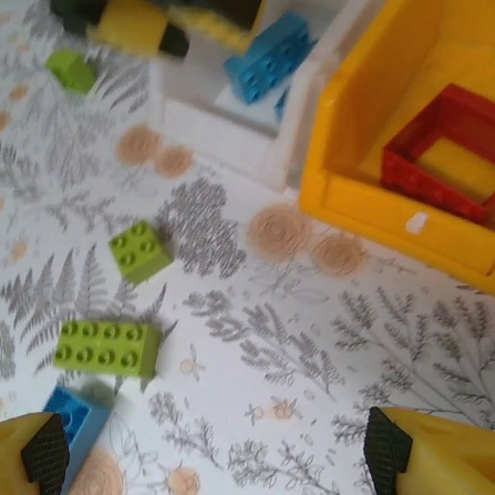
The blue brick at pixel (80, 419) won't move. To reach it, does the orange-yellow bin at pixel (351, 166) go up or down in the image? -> down
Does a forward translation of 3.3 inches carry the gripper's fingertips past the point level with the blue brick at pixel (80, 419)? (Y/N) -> N
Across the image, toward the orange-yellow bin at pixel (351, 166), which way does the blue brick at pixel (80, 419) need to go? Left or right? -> right
